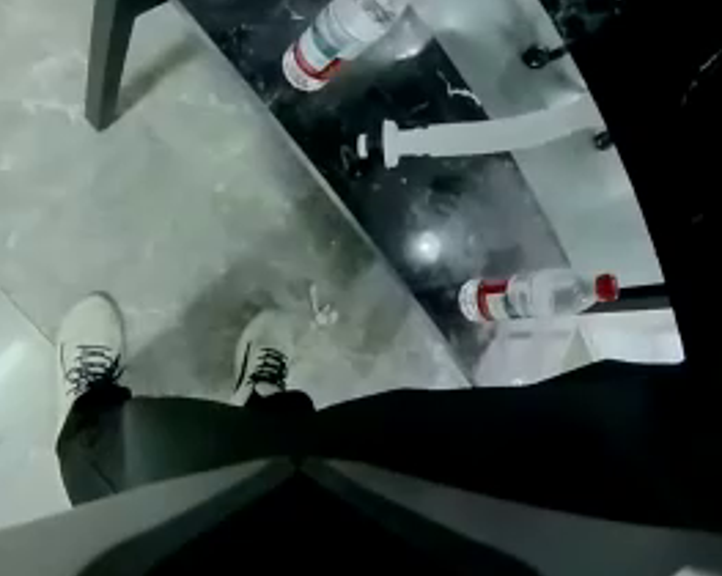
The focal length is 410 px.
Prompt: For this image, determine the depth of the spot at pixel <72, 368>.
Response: 50.4 centimetres

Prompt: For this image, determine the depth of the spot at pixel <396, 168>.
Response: 55.6 centimetres

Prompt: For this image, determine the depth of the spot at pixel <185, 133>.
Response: 69.5 centimetres

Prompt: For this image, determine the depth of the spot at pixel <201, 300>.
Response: 70.2 centimetres

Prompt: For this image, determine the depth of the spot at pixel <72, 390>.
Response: 49.0 centimetres

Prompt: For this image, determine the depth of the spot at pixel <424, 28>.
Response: 62.9 centimetres

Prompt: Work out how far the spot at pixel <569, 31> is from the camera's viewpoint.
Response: 16.2 centimetres

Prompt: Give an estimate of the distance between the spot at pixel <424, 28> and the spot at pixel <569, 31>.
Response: 56.7 centimetres

